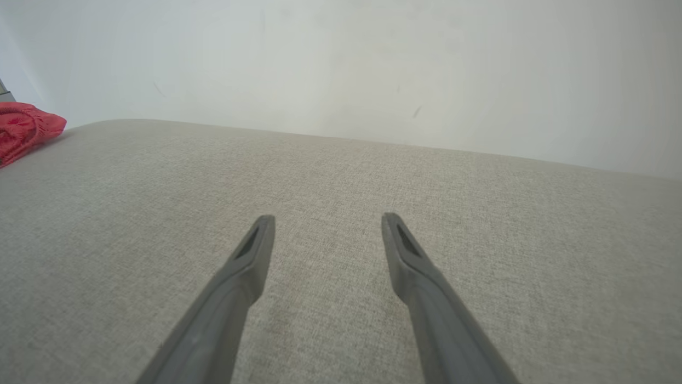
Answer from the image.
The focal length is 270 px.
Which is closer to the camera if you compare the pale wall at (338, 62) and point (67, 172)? point (67, 172)
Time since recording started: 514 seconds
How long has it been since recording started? 514 seconds
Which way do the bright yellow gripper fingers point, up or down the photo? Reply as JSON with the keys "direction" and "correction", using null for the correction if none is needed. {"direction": "up", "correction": "The gripper fingers are grey, not bright yellow."}
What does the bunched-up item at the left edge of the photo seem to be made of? It seems to be made of fabric.
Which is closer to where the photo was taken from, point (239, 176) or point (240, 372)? point (240, 372)
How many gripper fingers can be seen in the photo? Two gripper fingers can be seen.
